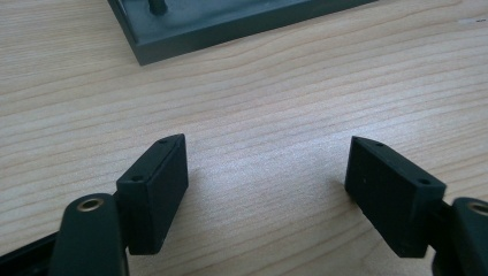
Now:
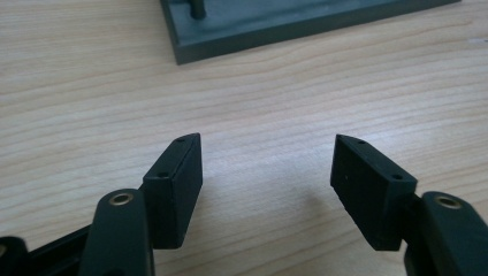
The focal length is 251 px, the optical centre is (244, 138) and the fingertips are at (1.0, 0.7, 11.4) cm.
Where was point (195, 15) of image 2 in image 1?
[155, 11]
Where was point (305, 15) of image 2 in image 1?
[277, 4]
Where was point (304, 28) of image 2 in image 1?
[277, 18]
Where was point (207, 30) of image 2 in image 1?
[171, 26]
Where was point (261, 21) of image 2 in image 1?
[230, 12]
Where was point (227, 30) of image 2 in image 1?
[193, 24]
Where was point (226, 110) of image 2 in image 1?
[191, 112]
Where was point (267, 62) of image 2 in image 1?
[238, 57]
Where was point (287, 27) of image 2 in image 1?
[257, 17]
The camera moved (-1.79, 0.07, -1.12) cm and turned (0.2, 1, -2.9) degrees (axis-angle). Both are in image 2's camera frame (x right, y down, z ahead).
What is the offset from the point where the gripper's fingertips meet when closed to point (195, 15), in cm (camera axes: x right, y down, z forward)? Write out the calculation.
Same point in image 1: (155, 11)
Lens distortion: small
With the camera's turn undone = (155, 11) rotated by (-0.2, -1, 2.9) degrees = (157, 7)
Shift in x = 157 - 195 = -38 px
Pixels from centre = 157 - 244 = -87 px
Depth = (focal length * move right - pixels from centre * move ahead) / shift = (251 * (-1.79) - (-87) * (-1.12)) / (-38) = (-449.29 - 97.44) / (-38) = -546.73 / (-38) = 14.4 cm
Right of the camera = (x - centre x) * depth / focal length = (195 - 244) * 14.4 / 251 = -2.8 cm
Down from the camera = (y - centre y) * depth / focal length = (15 - 138) * 14.4 / 251 = -7.1 cm
Offset = (right, down, depth) - fingertips = (-2.8, -7.1, 14.4) - (1.0, 0.7, 11.4) = (-3.8, -7.8, 3.0) cm
Between the fingers? no
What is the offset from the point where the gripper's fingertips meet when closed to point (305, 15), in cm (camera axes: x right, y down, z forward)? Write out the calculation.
Same point in image 1: (277, 4)
Lens distortion: small
With the camera's turn undone = (277, 4) rotated by (-0.2, -1, 2.9) degrees = (279, 7)
Shift in x = 279 - 305 = -26 px
Pixels from centre = 279 - 244 = 35 px
Depth = (focal length * move right - pixels from centre * move ahead) / shift = (251 * (-1.79) - 35 * (-1.12)) / (-26) = (-449.29 - (-39.2)) / (-26) = -410.09 / (-26) = 15.8 cm
Right of the camera = (x - centre x) * depth / focal length = (305 - 244) * 15.8 / 251 = 3.8 cm
Down from the camera = (y - centre y) * depth / focal length = (15 - 138) * 15.8 / 251 = -7.7 cm
Offset = (right, down, depth) - fingertips = (3.8, -7.7, 15.8) - (1.0, 0.7, 11.4) = (2.8, -8.4, 4.4) cm
Between the fingers? no
